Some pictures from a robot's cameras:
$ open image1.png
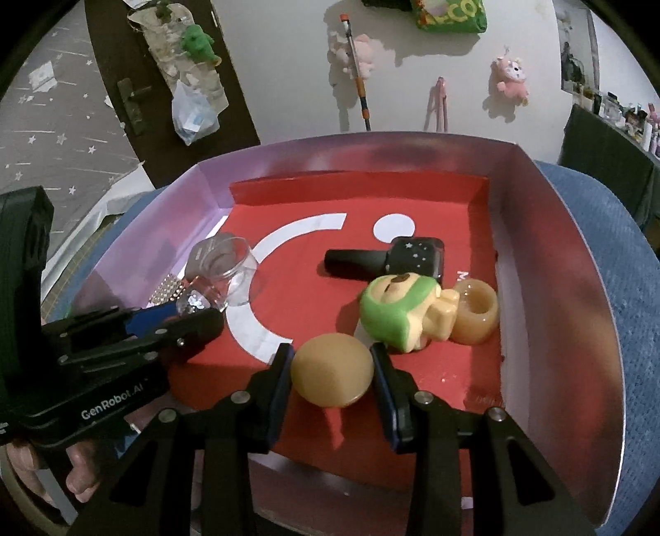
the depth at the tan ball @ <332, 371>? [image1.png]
0.11 meters.
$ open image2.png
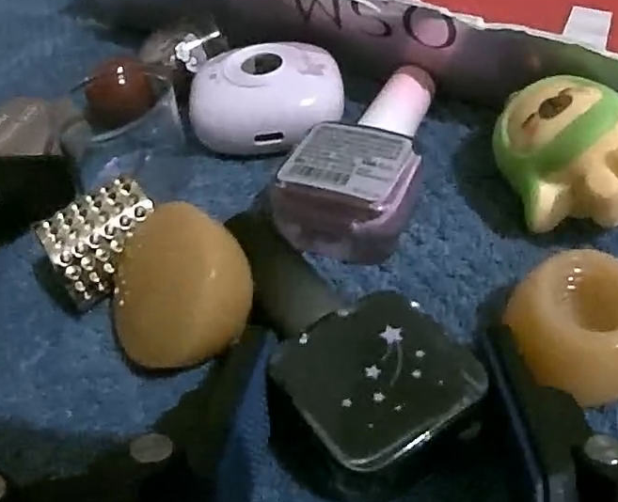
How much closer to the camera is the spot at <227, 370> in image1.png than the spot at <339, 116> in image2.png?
0.04 meters.
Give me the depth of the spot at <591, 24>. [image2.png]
0.23 meters.
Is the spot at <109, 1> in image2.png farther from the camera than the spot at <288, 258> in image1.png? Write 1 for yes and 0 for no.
1
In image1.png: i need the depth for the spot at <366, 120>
0.99 meters.
